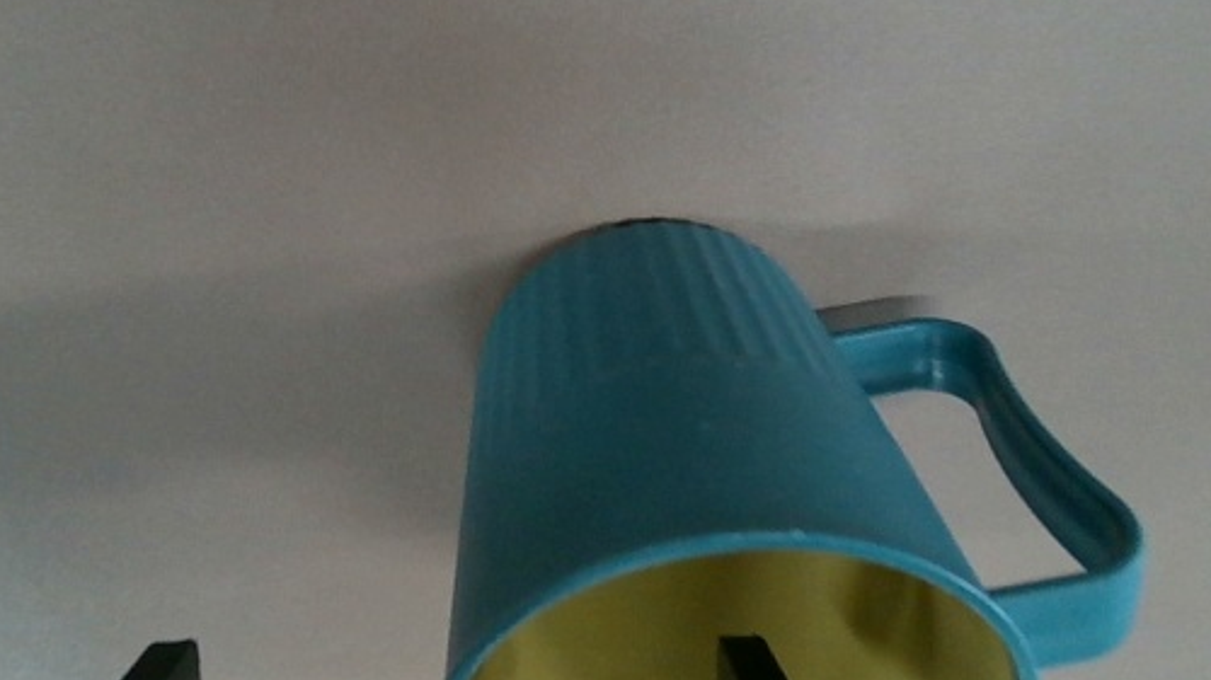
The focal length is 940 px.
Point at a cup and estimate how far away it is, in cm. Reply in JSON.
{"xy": [725, 572], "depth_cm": 19.2}
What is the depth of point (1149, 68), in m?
0.175
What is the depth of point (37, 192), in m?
0.185
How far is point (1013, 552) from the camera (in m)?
0.237
